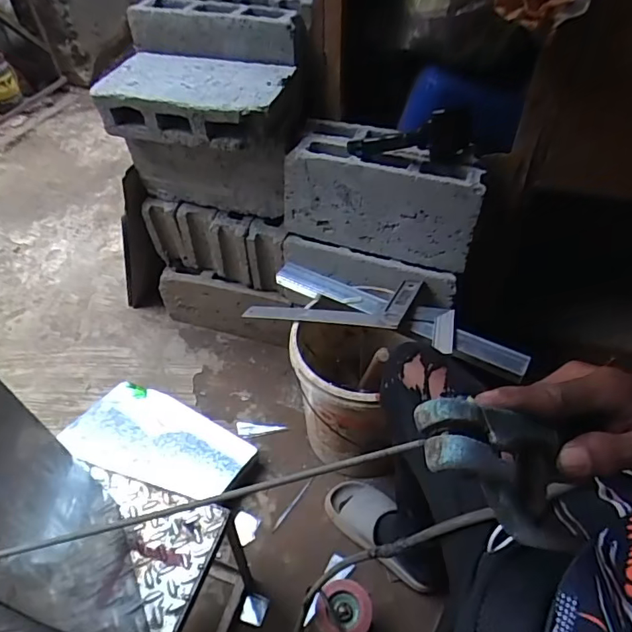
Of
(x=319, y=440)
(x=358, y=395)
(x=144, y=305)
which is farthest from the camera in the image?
(x=144, y=305)

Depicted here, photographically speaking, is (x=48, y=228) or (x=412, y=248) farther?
(x=48, y=228)

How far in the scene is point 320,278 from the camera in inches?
42.75

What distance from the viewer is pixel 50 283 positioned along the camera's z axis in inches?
63.99

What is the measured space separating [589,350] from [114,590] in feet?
4.046

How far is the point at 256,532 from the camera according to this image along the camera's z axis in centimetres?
105.0

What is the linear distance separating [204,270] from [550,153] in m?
0.896

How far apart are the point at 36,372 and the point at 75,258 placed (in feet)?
1.702

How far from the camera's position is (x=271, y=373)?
1359mm

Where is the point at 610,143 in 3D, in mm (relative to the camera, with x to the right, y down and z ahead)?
(637, -373, 1067)

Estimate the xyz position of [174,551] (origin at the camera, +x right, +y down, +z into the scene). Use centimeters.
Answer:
(-21.0, 34.9, 73.1)

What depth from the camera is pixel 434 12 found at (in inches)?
37.99

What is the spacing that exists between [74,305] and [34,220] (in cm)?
61.4

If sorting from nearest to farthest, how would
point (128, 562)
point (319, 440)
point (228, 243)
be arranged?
point (128, 562) → point (319, 440) → point (228, 243)

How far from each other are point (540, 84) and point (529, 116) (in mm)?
66

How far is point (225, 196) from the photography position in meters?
1.188

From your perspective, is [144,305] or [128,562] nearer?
[128,562]

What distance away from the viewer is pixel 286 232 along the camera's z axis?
3.754ft

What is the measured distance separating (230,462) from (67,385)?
0.516 meters

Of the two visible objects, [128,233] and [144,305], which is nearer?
[128,233]

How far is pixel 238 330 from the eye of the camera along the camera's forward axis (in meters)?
1.433

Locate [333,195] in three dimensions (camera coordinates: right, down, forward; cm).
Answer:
(3.6, -24.9, 102.2)

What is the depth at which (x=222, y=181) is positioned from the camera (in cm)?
115.1
